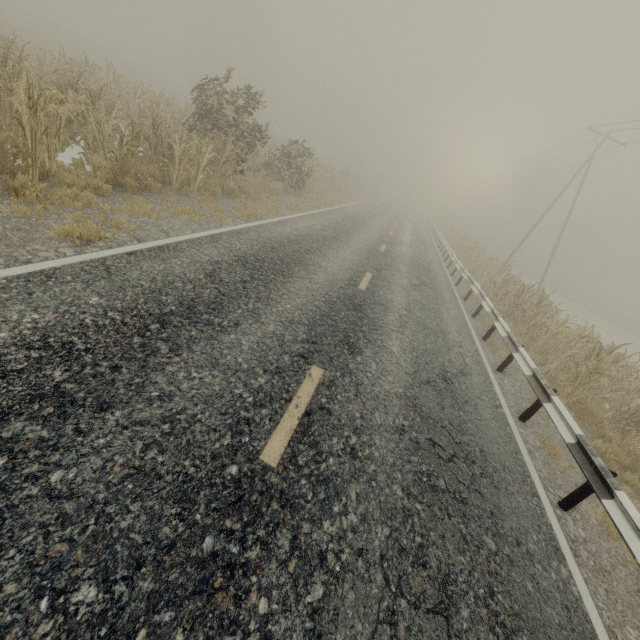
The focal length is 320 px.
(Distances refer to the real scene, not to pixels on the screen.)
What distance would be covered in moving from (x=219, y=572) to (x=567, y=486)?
580 cm

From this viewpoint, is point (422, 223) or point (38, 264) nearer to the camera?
point (38, 264)

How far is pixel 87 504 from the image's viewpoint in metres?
2.10

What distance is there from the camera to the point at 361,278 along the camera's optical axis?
891 centimetres

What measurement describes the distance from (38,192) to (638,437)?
41.0 ft

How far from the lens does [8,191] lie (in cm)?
528

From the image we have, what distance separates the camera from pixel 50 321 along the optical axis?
128 inches

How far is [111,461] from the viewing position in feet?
7.80

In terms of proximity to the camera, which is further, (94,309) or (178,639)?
(94,309)

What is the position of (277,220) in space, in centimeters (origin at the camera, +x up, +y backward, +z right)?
(333, -1072, -142)

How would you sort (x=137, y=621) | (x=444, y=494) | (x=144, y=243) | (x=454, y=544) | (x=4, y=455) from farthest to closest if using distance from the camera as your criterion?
1. (x=144, y=243)
2. (x=444, y=494)
3. (x=454, y=544)
4. (x=4, y=455)
5. (x=137, y=621)

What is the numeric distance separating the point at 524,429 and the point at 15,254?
28.6ft

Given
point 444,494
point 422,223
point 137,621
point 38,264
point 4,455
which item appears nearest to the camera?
point 137,621

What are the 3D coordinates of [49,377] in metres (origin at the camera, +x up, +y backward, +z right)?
(-0.49, -2.74, -2.32)

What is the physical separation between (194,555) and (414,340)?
5691 mm

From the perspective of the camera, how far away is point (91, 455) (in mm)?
2357

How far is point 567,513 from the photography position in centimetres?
464

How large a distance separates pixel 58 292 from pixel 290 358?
2.82 m

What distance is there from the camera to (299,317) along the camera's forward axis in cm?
549

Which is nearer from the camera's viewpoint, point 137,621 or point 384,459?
point 137,621

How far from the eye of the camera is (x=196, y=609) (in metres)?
1.90
